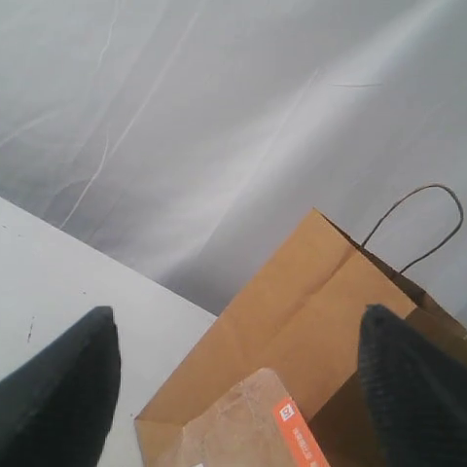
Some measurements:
Distance-wise, which is closer to the fingertips: the brown paper bag at [312, 303] or the brown pouch at [244, 428]? -> brown pouch
